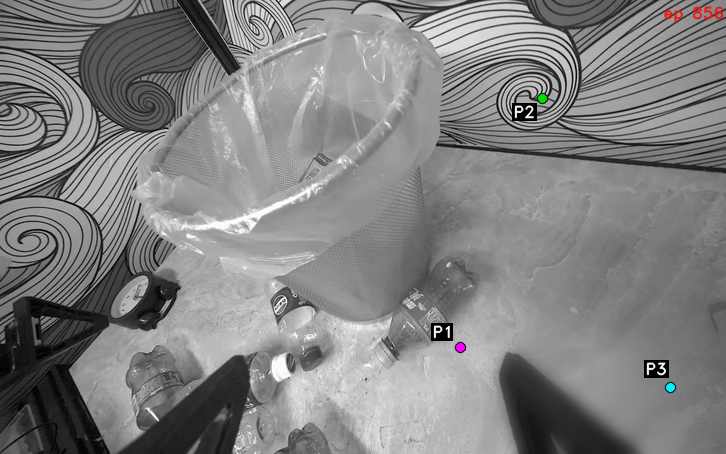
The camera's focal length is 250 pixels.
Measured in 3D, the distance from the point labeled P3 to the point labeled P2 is 0.388 m.
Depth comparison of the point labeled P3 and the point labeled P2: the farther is the point labeled P2.
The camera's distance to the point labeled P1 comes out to 0.333 m.
